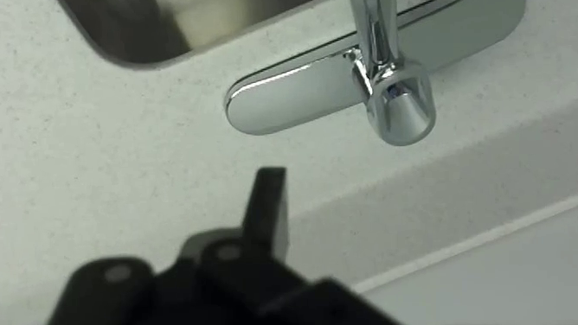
Point (371, 147) and point (235, 78): which is further from the camera?
Point (371, 147).

What depth would a depth sensor at the camera report for point (60, 154)? Use m.
0.520 metres.

How far into the scene is point (45, 113), counting from the camera? Use m.
0.492 metres.

Tell me how far into the scene point (459, 252) sits, measured from the camera. Use m.
0.547 metres.

